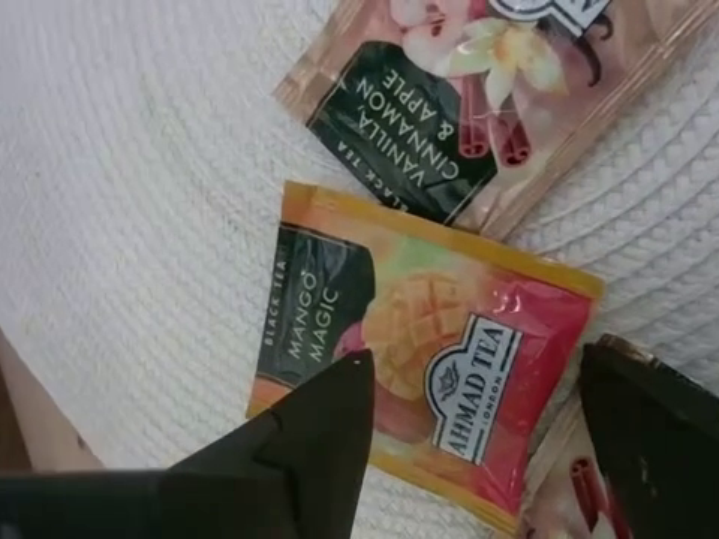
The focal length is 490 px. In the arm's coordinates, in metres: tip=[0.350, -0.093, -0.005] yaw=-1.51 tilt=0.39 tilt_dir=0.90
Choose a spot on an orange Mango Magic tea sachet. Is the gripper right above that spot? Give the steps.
Orange Mango Magic tea sachet: pixel (441, 360)
Spot straight below the gripper: (474, 358)
Offset right in the picture ≈ -0.007 m
Offset up in the picture ≈ 0.000 m
Picture right, in the arm's axes = (cos(yaw), sin(yaw)) = (cos(-1.51), sin(-1.51)) = (0.061, -0.998)
Picture up, in the arm's axes = (-sin(yaw), cos(yaw)) = (0.998, 0.061)
Move = offset right × picture right + offset up × picture up = -0.007 × (0.061, -0.998) + 0.000 × (0.998, 0.061) = (0.000, 0.007) m
Target = tip + move = (0.350, -0.093) + (0.000, 0.007) = (0.350, -0.086) m
Distance to move = √(0.000² + 0.007²) = 0.007 m
Lined up (within 0.02 m)? 0.007 < 0.02, so yes
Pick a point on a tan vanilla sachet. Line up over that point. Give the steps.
Tan vanilla sachet: pixel (456, 104)
Spot straight below the gripper: (474, 358)
Offset right in the picture ≈ -0.004 m
Offset up in the picture ≈ 0.055 m
Picture right, in the arm's axes = (cos(yaw), sin(yaw)) = (cos(-1.51), sin(-1.51)) = (0.061, -0.998)
Picture up, in the arm's axes = (-sin(yaw), cos(yaw)) = (0.998, 0.061)
Move = offset right × picture right + offset up × picture up = -0.004 × (0.061, -0.998) + 0.055 × (0.998, 0.061) = (0.055, 0.007) m
Target = tip + move = (0.350, -0.093) + (0.055, 0.007) = (0.405, -0.086) m
Distance to move = √(0.055² + 0.007²) = 0.055 m
Lined up to begin with (within 0.02 m)? 0.055 ≥ 0.02, so no
